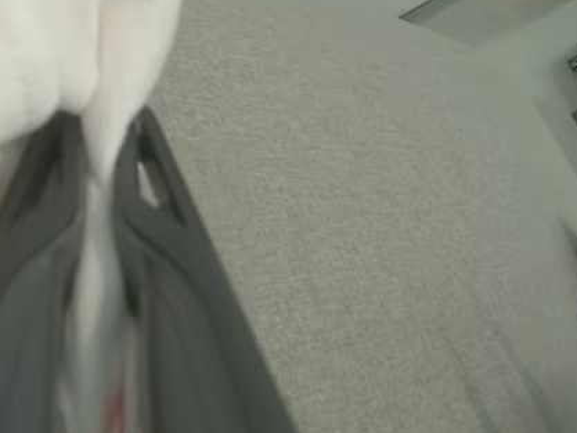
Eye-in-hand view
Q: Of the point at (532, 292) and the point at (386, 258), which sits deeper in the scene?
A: the point at (532, 292)
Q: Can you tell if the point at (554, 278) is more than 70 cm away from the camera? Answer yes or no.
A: no
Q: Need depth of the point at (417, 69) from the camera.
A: approximately 43.2 cm
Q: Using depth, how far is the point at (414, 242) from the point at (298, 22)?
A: approximately 11.2 cm
